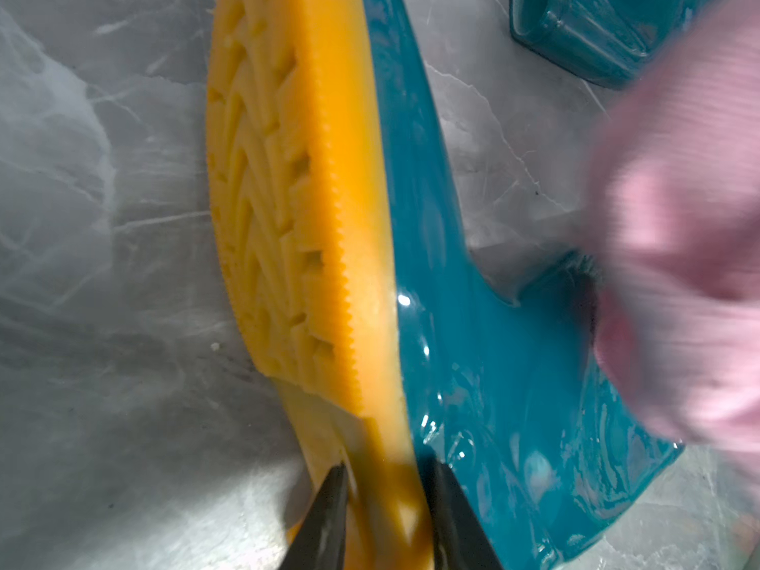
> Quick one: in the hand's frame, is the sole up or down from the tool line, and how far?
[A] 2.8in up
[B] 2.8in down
[A]
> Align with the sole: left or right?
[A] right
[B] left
[B]
